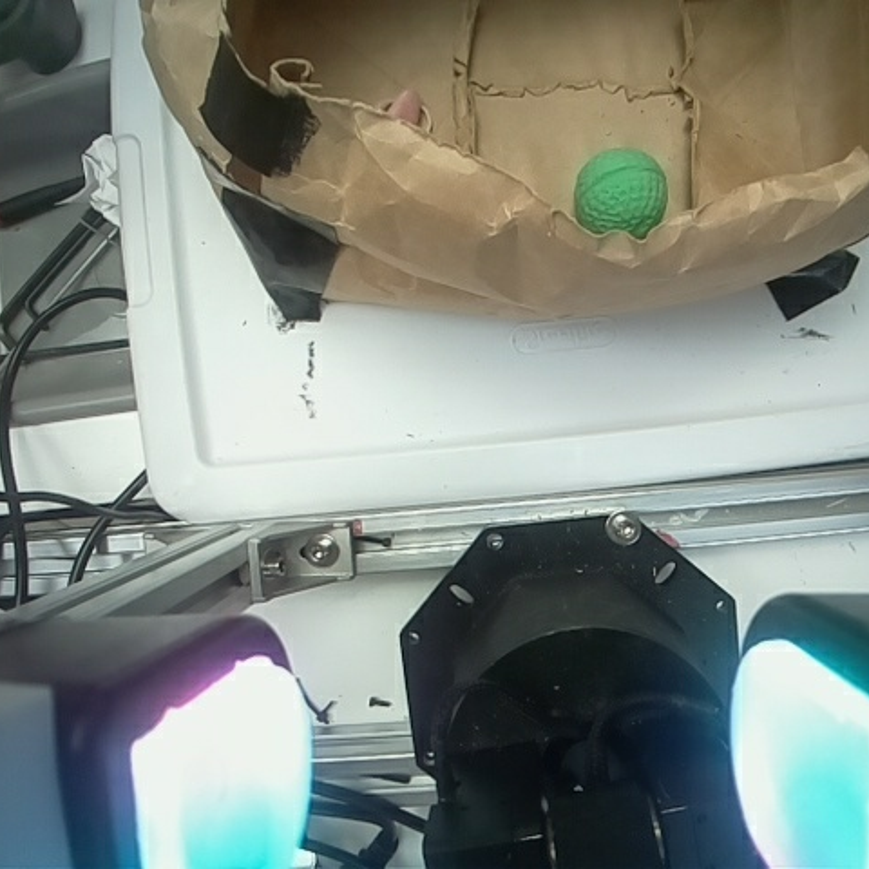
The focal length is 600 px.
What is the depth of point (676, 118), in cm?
26.9
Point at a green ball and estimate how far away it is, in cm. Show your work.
Pixel: (620, 190)
Edge pixels: (574, 193), (667, 193)
Span in pixels = 667 - 574 = 93 px
Actual span ≈ 3.8 cm
Depth = focal length × actual span / span in pixels = 600 × 3.8 / 93 = 24.5 cm
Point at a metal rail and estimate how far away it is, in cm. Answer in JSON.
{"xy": [815, 498], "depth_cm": 27.2}
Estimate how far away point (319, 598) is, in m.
0.301
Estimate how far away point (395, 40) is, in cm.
26.9
